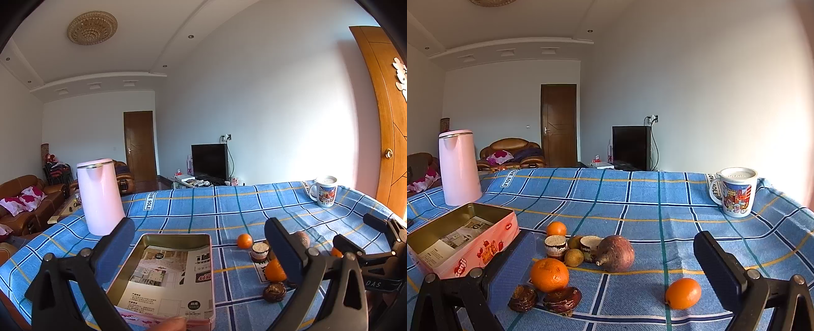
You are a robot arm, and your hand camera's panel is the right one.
Depth check: which is nearer the camera, the reddish-brown round fruit located at (616, 253) or the pink kettle located at (458, 167)?
(1) the reddish-brown round fruit
(2) the pink kettle

1

Range to the printed mug located at (736, 192)?
(1) 69.4 cm
(2) 34.0 cm
(3) 16.7 cm

2

Depth to pixel (622, 204), please.
(1) 11.0 cm
(2) 45.1 cm
(3) 22.3 cm
(4) 91.2 cm

2

What is the direct line distance between the printed mug located at (736, 192) and the pink kettle located at (458, 167)?
(1) 48.9 cm
(2) 23.2 cm
(3) 71.0 cm
(4) 33.7 cm

3

How much distance separates the camera from the lone orange located at (683, 293)?
(1) 15.2 cm
(2) 30.7 cm

1

What's the spatial distance between the reddish-brown round fruit located at (616, 253) and pixel (569, 94)?
(1) 955.5 cm
(2) 1929.1 cm
(3) 473.2 cm

3

Guess how far pixel (644, 106) is from the lens.
(1) 576.6 cm
(2) 977.2 cm
(3) 340.2 cm
(4) 200.7 cm

4

Which is closer to where the photo was taken from, pixel (569, 94) or pixel (484, 95)?
(1) pixel (484, 95)
(2) pixel (569, 94)

1

